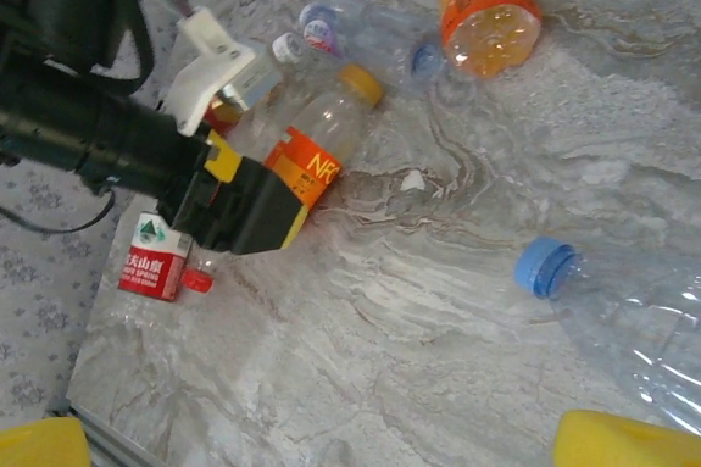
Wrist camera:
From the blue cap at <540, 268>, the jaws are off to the left as seen in the photo.
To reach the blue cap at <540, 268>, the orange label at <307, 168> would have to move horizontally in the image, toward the right.
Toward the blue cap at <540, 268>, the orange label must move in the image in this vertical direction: down.
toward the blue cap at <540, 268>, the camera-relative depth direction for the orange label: closer
